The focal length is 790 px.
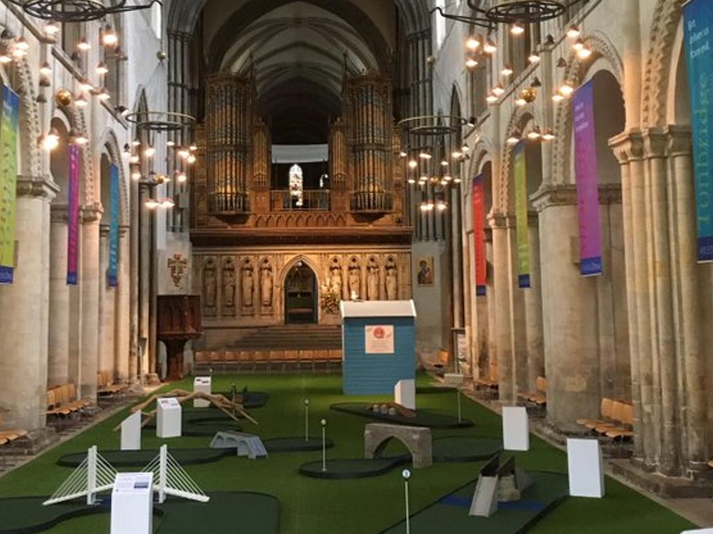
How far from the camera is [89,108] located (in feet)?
58.2

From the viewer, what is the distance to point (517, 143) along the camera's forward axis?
16.1 meters

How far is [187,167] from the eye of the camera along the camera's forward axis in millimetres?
30876

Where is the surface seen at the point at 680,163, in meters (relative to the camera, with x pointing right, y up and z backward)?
(4.06, 1.30, -10.08)

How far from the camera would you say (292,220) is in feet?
104

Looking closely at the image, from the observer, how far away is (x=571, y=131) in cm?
1394

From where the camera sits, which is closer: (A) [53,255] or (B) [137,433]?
(B) [137,433]

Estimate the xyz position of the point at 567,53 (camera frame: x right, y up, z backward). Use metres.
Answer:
(3.53, 3.58, -13.41)

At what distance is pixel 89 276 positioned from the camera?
1832 cm

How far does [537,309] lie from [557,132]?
4133 mm

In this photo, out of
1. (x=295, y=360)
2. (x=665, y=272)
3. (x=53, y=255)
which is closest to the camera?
(x=665, y=272)

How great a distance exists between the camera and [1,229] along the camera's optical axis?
11951 millimetres

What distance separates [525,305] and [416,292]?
13.8 m

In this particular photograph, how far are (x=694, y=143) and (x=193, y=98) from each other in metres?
26.4

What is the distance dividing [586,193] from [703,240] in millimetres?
3470

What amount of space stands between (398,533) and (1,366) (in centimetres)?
874

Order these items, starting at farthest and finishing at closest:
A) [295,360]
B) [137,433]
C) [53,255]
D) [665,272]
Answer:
1. [295,360]
2. [53,255]
3. [137,433]
4. [665,272]

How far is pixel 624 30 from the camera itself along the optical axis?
1077cm

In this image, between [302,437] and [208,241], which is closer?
[302,437]

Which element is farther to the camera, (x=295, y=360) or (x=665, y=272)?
(x=295, y=360)

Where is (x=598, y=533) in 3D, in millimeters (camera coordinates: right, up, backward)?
(2286, -2529, -7592)

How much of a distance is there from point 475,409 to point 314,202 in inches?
690

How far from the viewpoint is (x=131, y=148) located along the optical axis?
21620 millimetres
